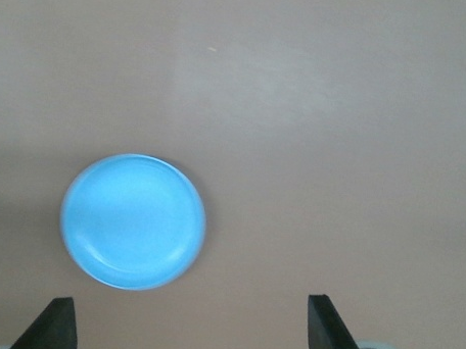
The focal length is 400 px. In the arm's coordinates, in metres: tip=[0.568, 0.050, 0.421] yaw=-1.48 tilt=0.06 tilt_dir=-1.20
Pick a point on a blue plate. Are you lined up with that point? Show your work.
Blue plate: at (132, 212)
Where the gripper would land: (192, 171)
Error right in the picture ~ -0.089 m
Error up in the picture ~ -0.058 m
Picture right, in the arm's axes = (cos(yaw), sin(yaw)) = (cos(-1.48), sin(-1.48)) = (0.091, -0.996)
Picture up, in the arm's axes = (-sin(yaw), cos(yaw)) = (0.996, 0.091)
Move = error right * picture right + error up * picture up = -0.089 * (0.091, -0.996) + (-0.058) * (0.996, 0.091) = (-0.066, 0.083) m
Target = tip + move = (0.568, 0.050) + (-0.066, 0.083) = (0.502, 0.133) m
Distance to move = sqrt((-0.066)**2 + 0.083**2) = 0.106 m
Lined up (within 0.02 m)? 0.106 >= 0.02, so no
